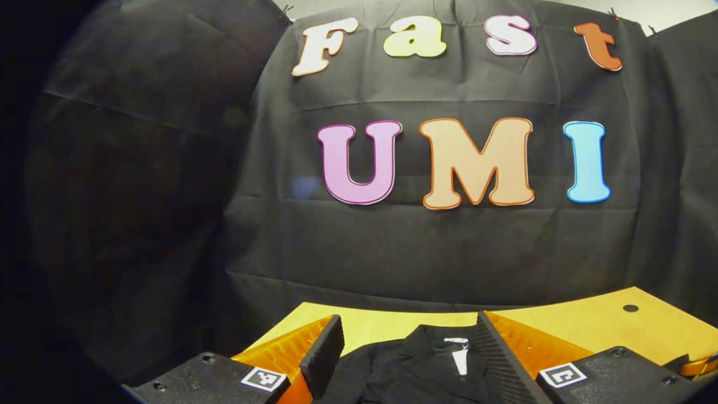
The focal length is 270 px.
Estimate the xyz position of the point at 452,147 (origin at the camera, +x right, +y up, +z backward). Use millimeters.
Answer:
(267, 179, -702)

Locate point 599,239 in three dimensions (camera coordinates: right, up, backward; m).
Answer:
(0.726, -0.147, -0.533)

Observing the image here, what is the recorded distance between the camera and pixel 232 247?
3.095 feet

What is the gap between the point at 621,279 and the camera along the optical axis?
0.486 meters

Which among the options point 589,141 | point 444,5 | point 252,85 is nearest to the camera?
point 589,141

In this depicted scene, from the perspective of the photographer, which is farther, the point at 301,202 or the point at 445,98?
the point at 301,202

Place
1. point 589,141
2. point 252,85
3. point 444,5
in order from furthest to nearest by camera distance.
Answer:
point 252,85
point 444,5
point 589,141

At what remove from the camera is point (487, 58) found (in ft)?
2.111

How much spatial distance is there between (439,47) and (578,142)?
58.6 centimetres

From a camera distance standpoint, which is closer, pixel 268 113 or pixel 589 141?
pixel 589 141

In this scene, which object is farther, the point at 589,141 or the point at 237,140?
the point at 237,140

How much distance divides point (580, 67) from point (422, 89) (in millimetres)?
571

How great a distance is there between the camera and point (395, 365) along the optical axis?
385mm

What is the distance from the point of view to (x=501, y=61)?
625 millimetres

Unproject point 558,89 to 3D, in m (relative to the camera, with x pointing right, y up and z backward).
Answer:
(0.602, 0.402, -0.555)

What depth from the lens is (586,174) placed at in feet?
1.793

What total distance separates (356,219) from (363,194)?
91 mm

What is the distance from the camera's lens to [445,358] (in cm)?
39.4

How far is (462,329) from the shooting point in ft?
1.635

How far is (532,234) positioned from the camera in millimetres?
623

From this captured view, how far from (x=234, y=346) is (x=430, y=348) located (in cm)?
88.5

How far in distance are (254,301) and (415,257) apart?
69.2 cm

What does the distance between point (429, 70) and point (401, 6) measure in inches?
16.08
